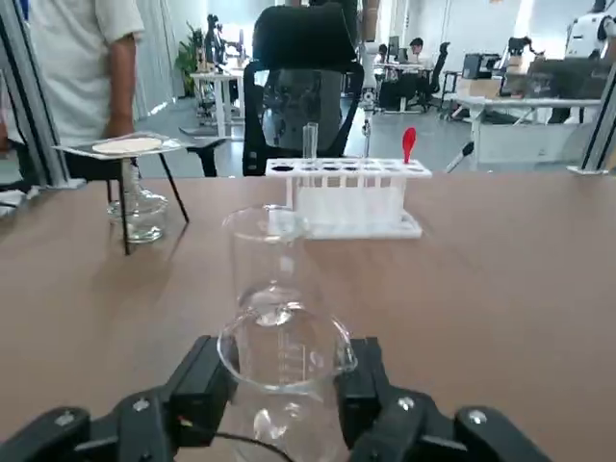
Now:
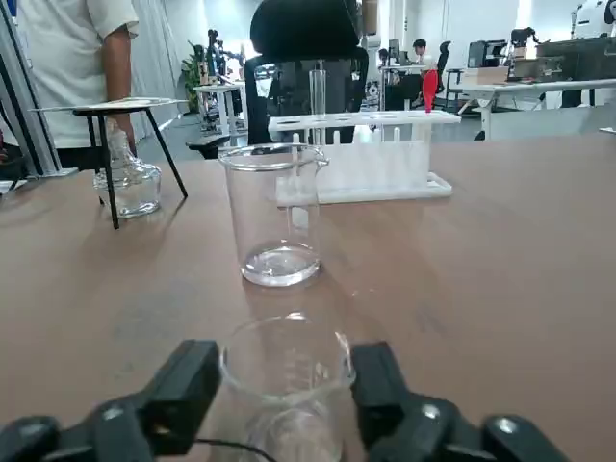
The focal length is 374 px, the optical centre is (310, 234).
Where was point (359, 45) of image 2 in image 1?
[355, 59]
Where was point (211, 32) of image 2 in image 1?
[211, 17]
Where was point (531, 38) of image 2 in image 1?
[528, 47]
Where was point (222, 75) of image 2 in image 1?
[220, 63]
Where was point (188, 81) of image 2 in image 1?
[184, 64]
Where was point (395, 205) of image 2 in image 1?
[371, 245]
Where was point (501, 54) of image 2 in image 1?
[495, 67]
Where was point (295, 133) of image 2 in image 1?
[288, 177]
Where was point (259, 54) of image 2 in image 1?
[259, 60]
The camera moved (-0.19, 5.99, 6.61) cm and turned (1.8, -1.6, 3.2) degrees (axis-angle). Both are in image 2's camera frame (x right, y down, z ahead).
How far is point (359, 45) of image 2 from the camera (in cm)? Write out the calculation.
In image 1: (355, 59)
Lens distortion: small
With the camera's turn undone = (355, 59) rotated by (-1.8, 1.6, -3.2) degrees = (355, 70)
Disparity in y = 70 - 45 = 25 px
Pixels from centre = 70 - 234 = -164 px
Depth = (focal length * move down - pixels from centre * move ahead) / disparity = (374 * 5.99 - (-164) * 6.61) / 25 = (2240.26 - (-1084.04)) / 25 = 3324.3 / 25 = 133.0 cm
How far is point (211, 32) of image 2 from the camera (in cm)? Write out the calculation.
In image 1: (211, 17)
Lens distortion: small
With the camera's turn undone = (211, 17) rotated by (-1.8, 1.6, -3.2) degrees = (212, 39)
Disparity in y = 39 - 32 = 7 px, too small to triangulate
Depth: about 455.1 cm
